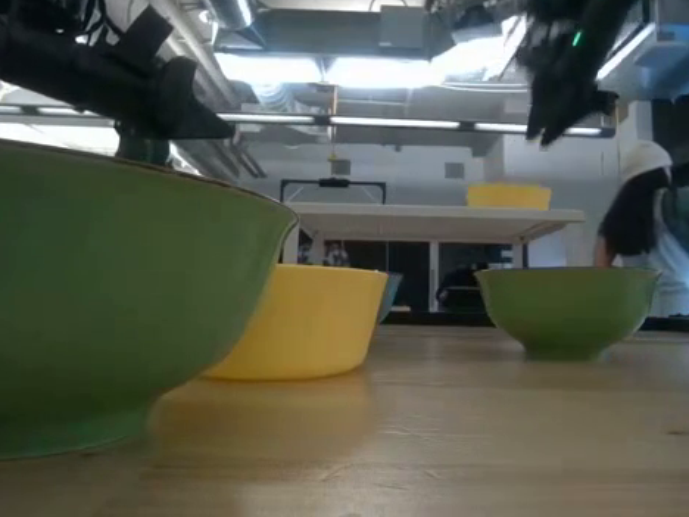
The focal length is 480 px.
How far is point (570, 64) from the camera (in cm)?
60.0
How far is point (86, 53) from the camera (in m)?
0.425
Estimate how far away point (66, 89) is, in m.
0.426
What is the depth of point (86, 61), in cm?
42.3
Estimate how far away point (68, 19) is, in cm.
43.9
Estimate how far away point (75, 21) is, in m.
0.439
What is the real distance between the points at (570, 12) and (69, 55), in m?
0.585
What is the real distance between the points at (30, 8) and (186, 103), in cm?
15.1
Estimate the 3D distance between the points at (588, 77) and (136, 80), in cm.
51.7
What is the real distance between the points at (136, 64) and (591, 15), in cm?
51.7
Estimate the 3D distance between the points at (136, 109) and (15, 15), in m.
0.111
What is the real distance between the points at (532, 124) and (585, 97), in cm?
8.9
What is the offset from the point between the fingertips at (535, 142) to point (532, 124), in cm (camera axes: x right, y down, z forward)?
-1.1, -1.8, -2.3
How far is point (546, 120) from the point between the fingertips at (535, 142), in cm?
4.2
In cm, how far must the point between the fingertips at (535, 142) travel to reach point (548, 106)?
5.8
